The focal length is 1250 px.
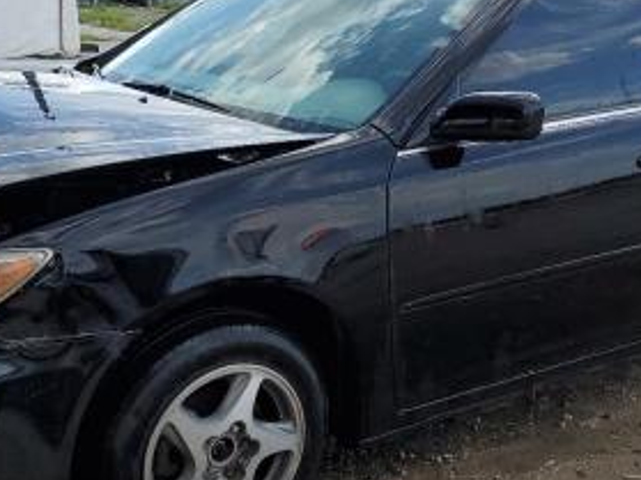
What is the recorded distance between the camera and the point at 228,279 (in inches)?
118

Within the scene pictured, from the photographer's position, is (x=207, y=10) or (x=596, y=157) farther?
(x=207, y=10)

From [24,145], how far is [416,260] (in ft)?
3.49

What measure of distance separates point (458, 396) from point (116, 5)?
1271 inches

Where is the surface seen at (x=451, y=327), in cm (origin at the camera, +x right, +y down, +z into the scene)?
(37, 24, 348)

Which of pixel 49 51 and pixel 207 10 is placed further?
pixel 49 51

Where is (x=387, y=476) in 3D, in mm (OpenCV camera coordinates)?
(201, 713, 3750)

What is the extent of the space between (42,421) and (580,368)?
1798mm

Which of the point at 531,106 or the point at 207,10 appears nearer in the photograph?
the point at 531,106

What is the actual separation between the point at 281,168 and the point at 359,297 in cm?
40

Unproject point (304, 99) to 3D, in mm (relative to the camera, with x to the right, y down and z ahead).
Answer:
(-46, -403, 3590)

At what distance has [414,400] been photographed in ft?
11.4

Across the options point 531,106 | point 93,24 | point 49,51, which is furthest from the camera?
point 93,24

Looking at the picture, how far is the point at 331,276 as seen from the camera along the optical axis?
319 centimetres

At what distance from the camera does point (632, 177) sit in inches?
150

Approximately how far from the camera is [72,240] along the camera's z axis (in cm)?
282

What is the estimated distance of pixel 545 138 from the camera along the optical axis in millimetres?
3627

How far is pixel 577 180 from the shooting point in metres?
3.67

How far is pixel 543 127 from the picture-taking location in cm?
357

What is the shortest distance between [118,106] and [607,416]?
2.00 metres

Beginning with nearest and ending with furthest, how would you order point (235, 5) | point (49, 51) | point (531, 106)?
point (531, 106)
point (235, 5)
point (49, 51)

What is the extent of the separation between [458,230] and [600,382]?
4.86 ft

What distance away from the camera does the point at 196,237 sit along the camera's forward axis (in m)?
2.95
